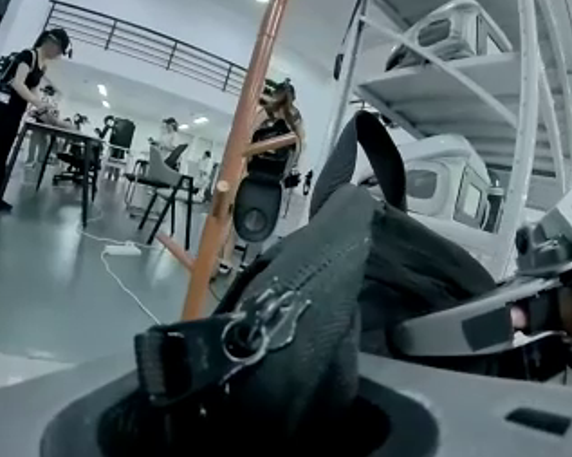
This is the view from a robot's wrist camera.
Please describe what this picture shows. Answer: The picture shows a black fabric bag close to the camera beside an orange-brown pole, in a bright room with people, tables, chairs and a metal shelving unit.
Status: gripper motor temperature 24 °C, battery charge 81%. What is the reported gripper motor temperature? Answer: 24 °C
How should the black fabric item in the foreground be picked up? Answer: It should be grasped by its raised strap loop and lifted gently.
From the point at (237, 141), how far is the spot at (323, 80) (cm)? Answer: 694.1
Camera distance of the spot at (293, 317) (cm)? Answer: 7.6
